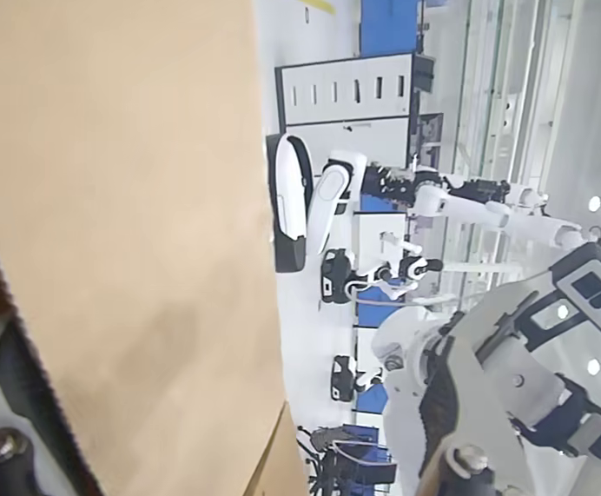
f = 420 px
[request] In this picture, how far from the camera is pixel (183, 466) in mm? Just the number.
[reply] 117
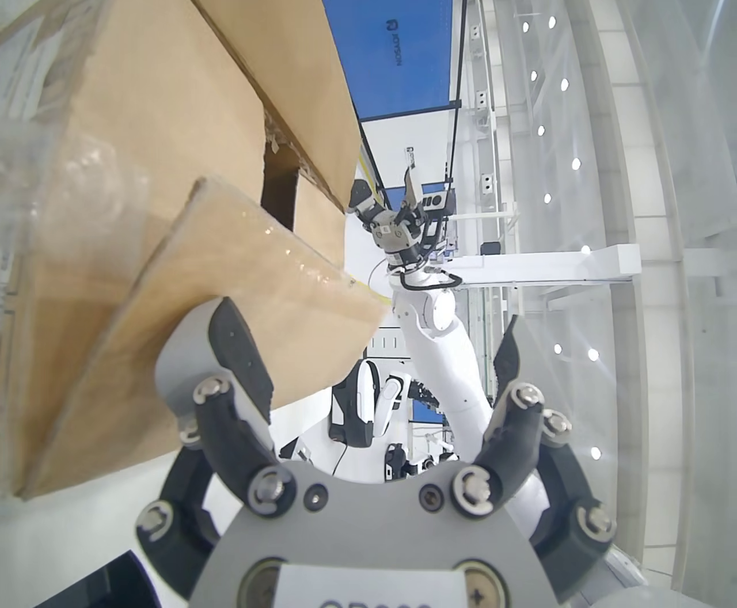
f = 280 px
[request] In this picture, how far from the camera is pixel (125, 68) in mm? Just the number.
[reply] 101
